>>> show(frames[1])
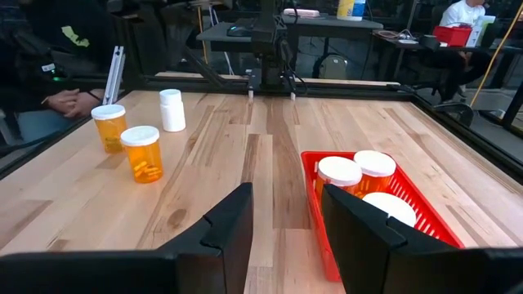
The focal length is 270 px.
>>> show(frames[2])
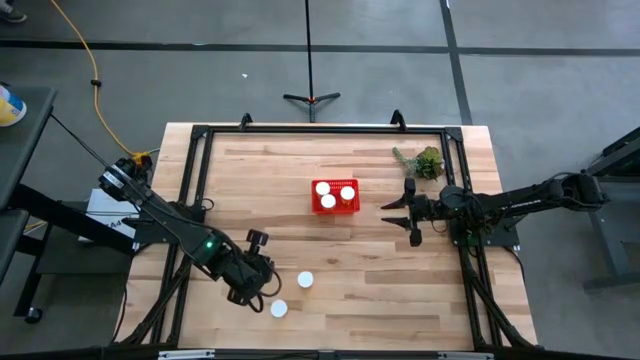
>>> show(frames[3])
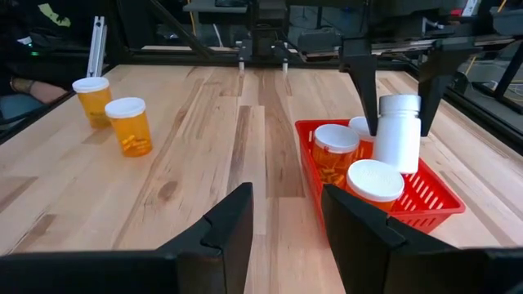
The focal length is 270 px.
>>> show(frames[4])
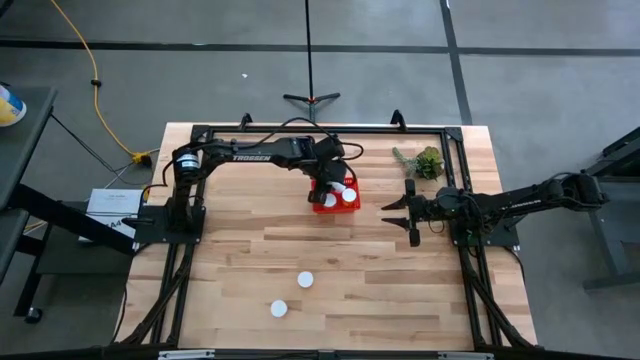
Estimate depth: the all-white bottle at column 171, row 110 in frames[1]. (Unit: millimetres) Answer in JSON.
{"result_mm": 469}

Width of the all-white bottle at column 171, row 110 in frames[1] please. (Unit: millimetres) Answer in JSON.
{"result_mm": 38}

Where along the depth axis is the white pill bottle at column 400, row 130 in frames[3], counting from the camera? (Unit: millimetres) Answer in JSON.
{"result_mm": 229}

